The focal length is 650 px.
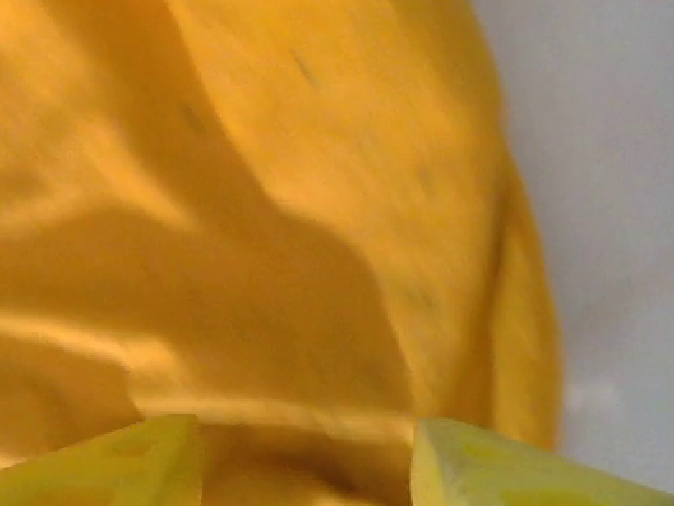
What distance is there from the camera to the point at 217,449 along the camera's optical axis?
19.2 centimetres

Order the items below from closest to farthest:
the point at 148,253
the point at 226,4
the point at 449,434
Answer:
the point at 449,434
the point at 226,4
the point at 148,253

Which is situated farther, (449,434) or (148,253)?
(148,253)

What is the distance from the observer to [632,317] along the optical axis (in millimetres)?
176

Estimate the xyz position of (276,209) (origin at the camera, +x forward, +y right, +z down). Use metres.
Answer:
(0.170, -0.016, -0.012)

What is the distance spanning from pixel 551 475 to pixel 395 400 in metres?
0.11

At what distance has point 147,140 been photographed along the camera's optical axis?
166mm

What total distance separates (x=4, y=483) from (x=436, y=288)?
0.399 ft

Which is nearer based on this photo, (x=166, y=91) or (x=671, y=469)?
(x=166, y=91)

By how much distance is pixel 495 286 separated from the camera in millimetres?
172

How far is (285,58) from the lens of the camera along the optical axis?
0.512ft

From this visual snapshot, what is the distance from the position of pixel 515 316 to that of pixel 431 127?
0.180 feet

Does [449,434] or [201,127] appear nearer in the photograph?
[449,434]

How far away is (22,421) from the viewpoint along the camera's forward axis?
193mm

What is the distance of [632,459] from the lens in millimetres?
189

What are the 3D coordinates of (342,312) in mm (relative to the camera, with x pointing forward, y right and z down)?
(176, 1, 16)

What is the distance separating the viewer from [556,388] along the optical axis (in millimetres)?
180

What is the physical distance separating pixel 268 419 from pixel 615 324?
0.10m

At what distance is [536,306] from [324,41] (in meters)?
0.09

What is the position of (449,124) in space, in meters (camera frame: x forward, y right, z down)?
(0.157, 0.027, -0.031)

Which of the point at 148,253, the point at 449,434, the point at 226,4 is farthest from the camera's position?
the point at 148,253

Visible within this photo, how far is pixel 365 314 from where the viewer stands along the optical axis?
0.18 metres

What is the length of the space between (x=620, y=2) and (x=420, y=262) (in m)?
0.08
